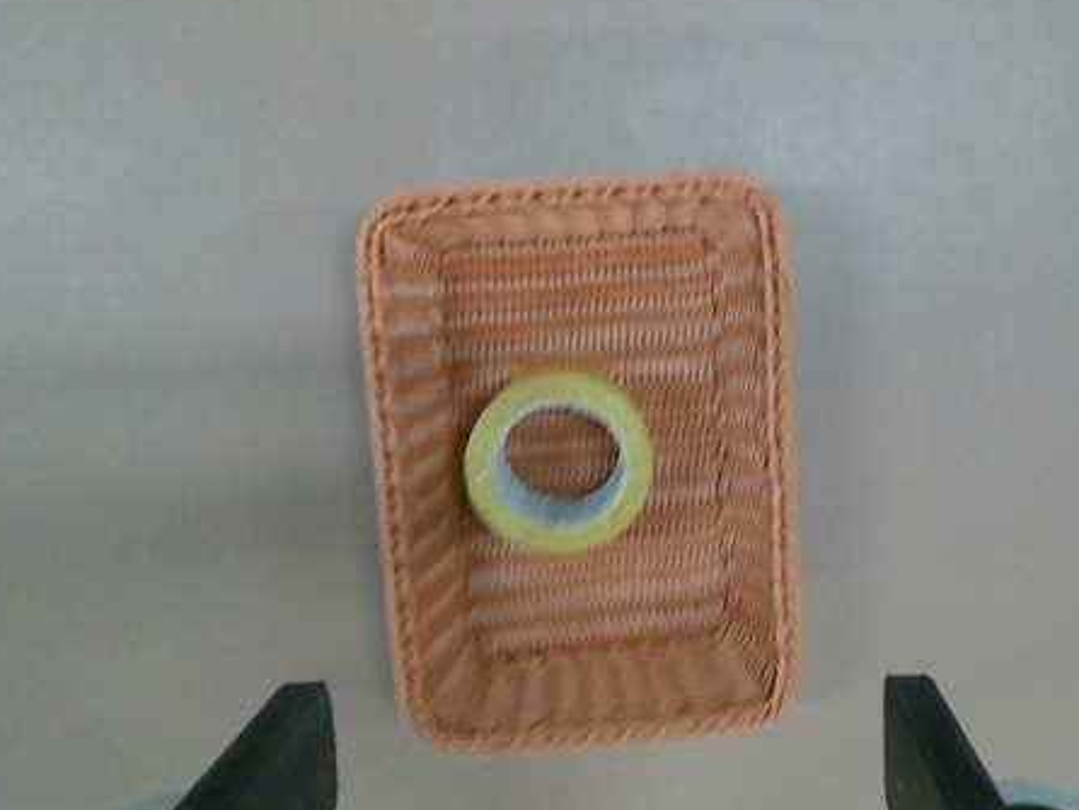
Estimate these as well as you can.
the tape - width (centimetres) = 11.6
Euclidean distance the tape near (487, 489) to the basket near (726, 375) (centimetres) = 16.4
